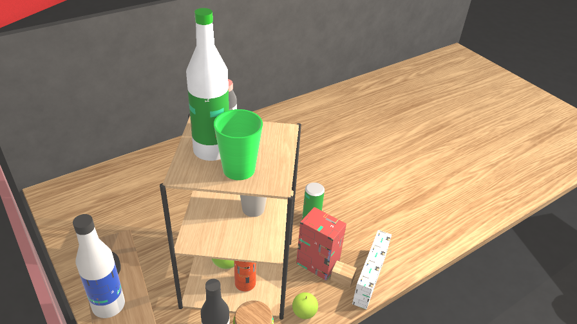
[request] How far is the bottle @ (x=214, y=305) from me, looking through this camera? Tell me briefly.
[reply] It's roughly 3.4 feet from the lens.
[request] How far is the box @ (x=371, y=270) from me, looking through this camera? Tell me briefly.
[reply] It's roughly 4.1 feet from the lens.
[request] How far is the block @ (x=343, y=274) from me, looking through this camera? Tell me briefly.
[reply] It's roughly 4.2 feet from the lens.
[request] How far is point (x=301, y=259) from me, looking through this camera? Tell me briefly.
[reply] It's roughly 4.4 feet from the lens.
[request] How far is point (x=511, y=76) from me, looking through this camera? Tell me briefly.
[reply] It's roughly 7.1 feet from the lens.
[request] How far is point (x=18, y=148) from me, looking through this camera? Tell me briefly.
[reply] It's roughly 4.7 feet from the lens.
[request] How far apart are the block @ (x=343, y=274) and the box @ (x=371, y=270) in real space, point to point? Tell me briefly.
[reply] Approximately 0.3 feet.
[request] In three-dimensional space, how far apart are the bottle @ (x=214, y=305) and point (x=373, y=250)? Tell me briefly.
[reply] Looks like 1.5 feet.
